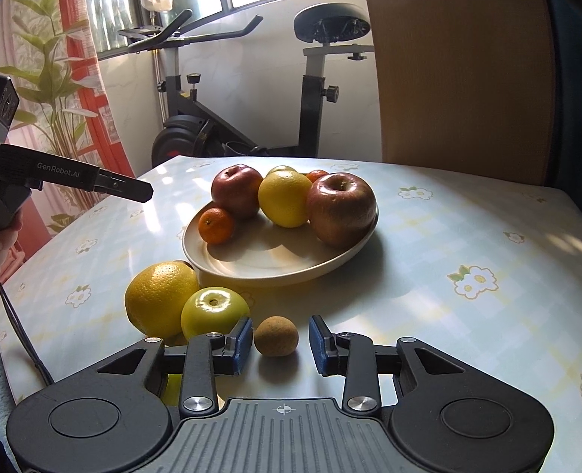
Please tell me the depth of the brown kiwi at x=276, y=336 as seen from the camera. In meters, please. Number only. 0.160
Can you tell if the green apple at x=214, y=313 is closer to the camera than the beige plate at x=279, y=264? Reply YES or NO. YES
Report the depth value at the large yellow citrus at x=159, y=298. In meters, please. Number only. 0.175
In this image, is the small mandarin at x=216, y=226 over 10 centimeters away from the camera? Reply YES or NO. YES
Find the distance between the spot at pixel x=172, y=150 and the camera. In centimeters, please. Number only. 109.9
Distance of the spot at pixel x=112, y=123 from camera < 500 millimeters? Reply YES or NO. NO
